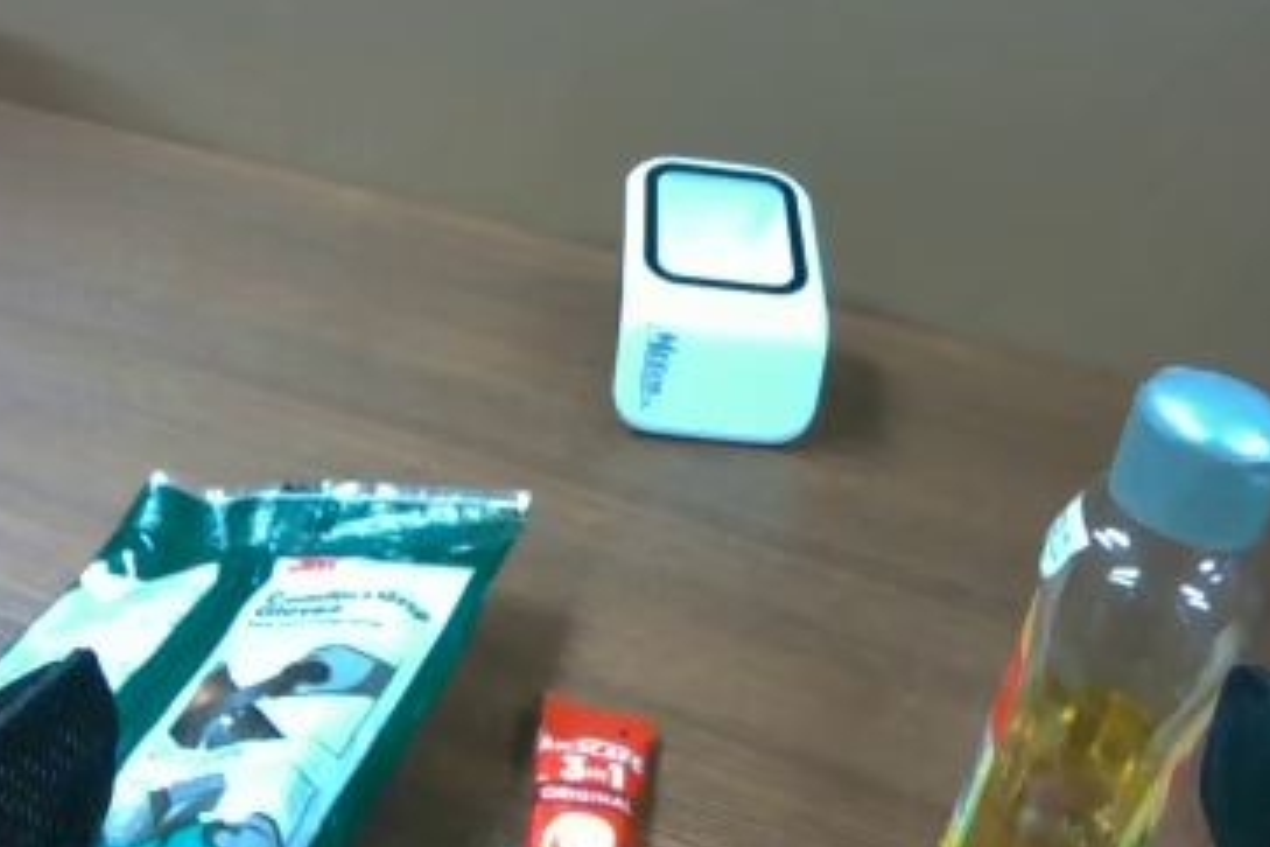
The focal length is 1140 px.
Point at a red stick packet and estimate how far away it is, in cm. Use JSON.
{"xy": [589, 757], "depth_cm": 31.2}
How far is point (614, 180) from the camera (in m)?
0.663
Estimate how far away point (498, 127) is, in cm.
67.2
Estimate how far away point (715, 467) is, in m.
0.476
